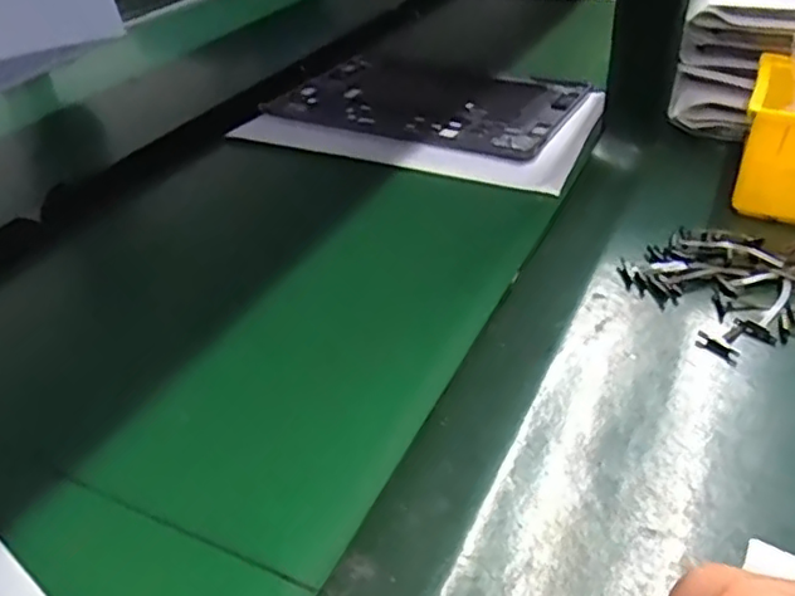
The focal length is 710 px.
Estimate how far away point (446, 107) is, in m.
0.639
